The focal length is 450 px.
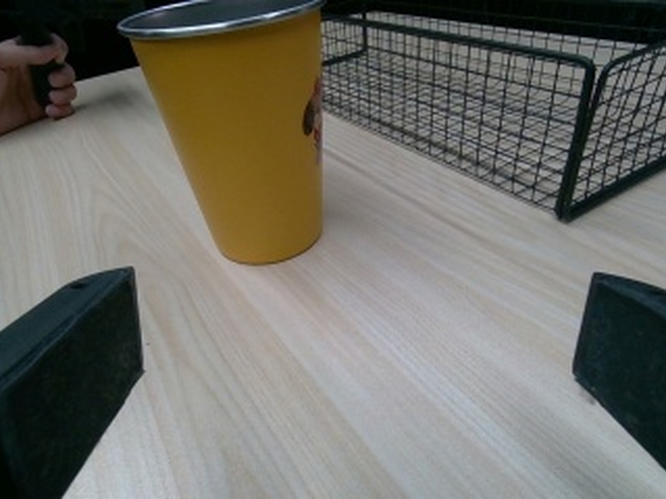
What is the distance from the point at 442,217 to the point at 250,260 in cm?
10.5

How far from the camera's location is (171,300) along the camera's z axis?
8.27 inches

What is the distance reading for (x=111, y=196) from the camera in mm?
303

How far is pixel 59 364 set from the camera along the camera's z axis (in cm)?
6.4

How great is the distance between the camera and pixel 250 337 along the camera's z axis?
18.7cm

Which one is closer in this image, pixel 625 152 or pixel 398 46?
pixel 625 152

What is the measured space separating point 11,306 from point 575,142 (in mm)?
280

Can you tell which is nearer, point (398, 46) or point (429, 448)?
point (429, 448)

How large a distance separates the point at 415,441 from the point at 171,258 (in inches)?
6.13

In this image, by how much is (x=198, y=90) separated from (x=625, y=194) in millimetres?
228

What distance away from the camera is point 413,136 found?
1.104 feet

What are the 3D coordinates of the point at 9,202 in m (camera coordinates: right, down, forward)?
(-0.230, -0.033, 0.309)

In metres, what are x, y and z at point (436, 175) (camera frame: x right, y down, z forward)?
(0.064, -0.046, 0.287)

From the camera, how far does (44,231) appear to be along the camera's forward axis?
0.896ft

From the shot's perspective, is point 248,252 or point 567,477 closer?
point 567,477

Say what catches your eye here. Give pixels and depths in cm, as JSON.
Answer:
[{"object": "cup", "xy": [236, 125], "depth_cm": 17.6}]

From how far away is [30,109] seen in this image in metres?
0.443

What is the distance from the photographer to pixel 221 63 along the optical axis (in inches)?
6.31
